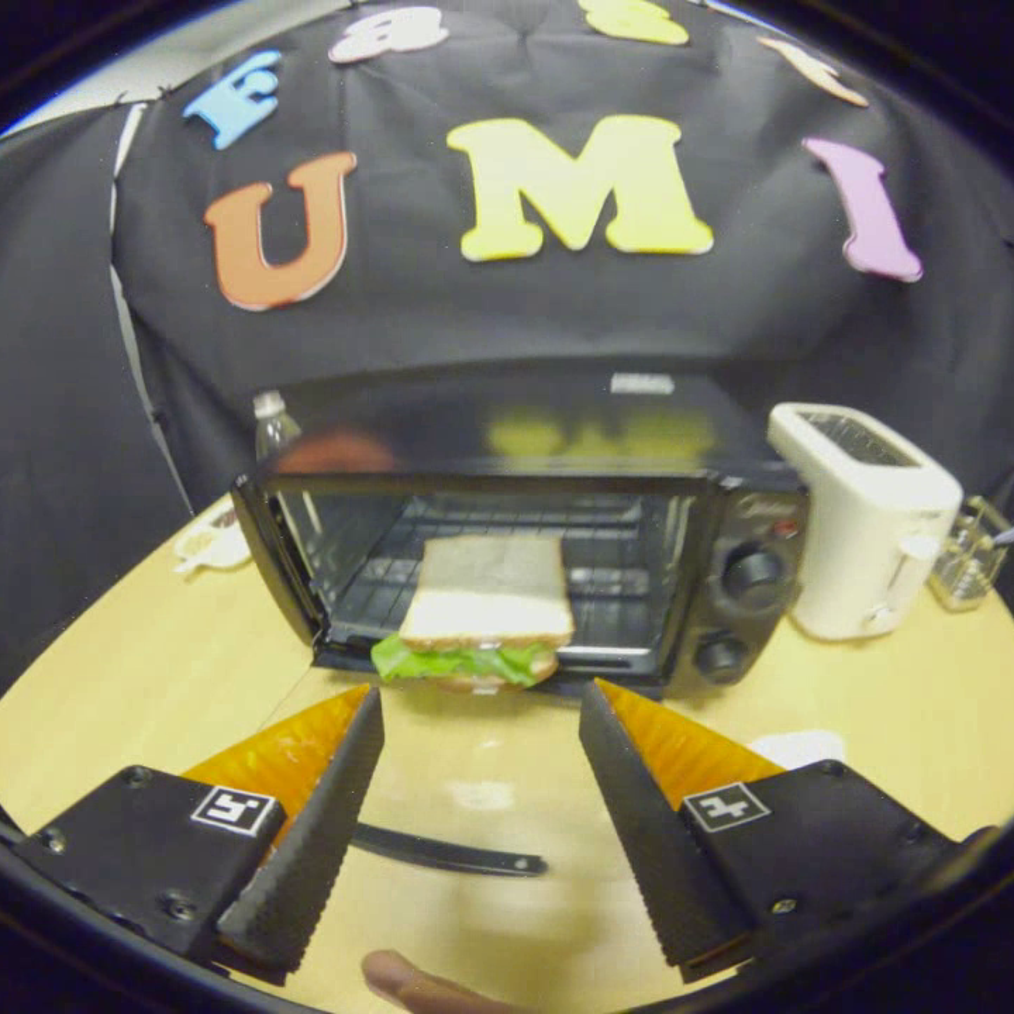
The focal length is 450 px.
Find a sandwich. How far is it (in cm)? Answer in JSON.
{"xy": [480, 635], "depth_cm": 27.5}
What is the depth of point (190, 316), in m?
0.65
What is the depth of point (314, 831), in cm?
6.9
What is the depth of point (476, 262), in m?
0.54
